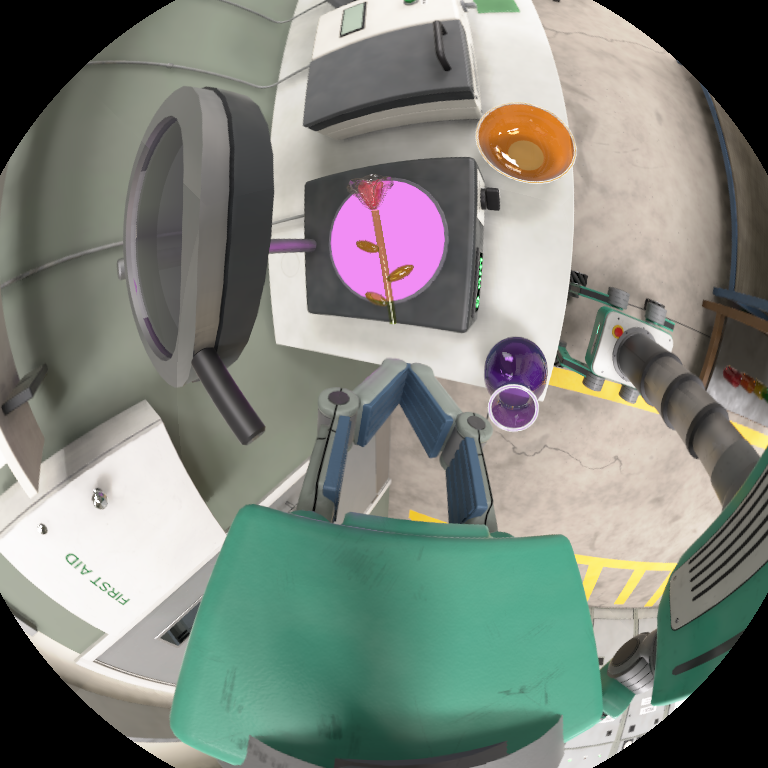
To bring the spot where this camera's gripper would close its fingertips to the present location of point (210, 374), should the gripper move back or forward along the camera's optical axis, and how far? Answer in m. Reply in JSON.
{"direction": "back", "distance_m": 0.029}

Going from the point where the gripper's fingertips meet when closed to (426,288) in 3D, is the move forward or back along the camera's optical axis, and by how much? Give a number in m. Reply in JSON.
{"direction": "forward", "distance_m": 0.223}

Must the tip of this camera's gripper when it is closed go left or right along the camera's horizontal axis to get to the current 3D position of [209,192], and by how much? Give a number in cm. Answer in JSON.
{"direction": "left", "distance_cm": 7.0}

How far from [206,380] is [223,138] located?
102 mm

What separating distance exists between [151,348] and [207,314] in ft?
0.377

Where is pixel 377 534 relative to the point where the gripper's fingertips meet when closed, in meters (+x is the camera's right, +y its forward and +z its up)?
(-0.010, -0.086, -0.023)

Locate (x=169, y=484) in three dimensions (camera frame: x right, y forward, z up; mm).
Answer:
(-407, 357, -191)

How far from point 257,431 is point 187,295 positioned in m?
0.065

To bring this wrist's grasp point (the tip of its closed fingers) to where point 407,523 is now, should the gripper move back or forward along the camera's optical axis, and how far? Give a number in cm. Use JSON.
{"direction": "back", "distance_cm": 7.8}

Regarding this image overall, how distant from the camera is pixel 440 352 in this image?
0.487 metres

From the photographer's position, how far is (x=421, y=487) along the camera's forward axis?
6.174 feet

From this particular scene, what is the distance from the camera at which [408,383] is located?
124 mm

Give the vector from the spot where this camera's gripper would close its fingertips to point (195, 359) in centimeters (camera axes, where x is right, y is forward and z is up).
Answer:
(-9.4, -3.0, 1.4)

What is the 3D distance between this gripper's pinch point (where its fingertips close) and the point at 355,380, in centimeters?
109.4

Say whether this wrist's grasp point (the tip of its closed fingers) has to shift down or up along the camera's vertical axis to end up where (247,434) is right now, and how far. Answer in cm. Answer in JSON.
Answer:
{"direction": "down", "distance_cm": 1.8}

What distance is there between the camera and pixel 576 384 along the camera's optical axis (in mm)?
1091

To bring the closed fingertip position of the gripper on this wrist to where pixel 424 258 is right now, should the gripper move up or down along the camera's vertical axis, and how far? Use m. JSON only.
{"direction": "up", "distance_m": 0.175}

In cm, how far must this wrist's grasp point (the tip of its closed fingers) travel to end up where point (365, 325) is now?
43.5

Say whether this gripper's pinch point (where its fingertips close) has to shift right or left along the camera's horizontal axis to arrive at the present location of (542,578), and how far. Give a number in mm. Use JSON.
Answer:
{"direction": "right", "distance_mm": 21}

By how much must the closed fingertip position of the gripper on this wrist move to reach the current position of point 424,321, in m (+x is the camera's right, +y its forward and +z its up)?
(0.050, 0.247, 0.094)
